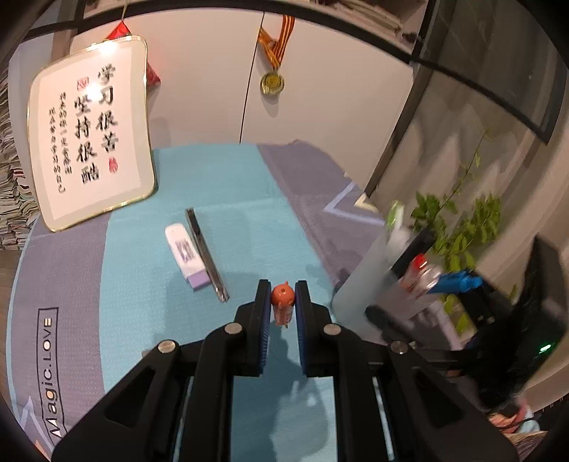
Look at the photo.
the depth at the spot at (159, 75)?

About 14.0 in.

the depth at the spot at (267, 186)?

About 12.7 in.

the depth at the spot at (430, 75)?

About 19.6 in.

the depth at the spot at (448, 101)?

About 19.6 in.

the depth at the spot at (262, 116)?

About 21.1 in.

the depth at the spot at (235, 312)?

About 7.4 in.

